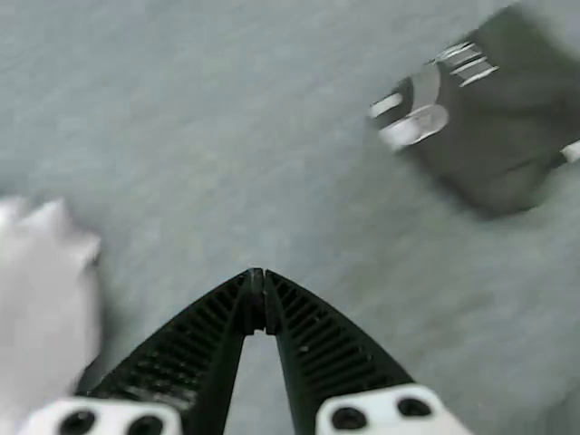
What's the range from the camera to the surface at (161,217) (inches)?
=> 13.8
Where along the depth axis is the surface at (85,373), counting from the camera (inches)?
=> 12.4
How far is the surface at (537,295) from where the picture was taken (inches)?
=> 12.4
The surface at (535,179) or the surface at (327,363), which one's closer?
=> surface at (327,363)
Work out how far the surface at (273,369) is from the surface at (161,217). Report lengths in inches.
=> 6.1
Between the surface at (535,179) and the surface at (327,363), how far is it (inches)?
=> 12.3
